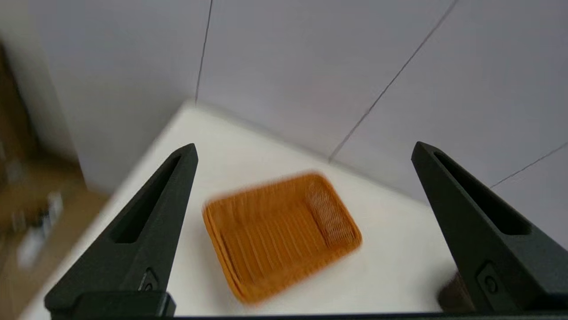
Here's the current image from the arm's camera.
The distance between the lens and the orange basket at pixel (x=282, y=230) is 63.1 cm.
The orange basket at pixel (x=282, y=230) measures 19.2 cm across.
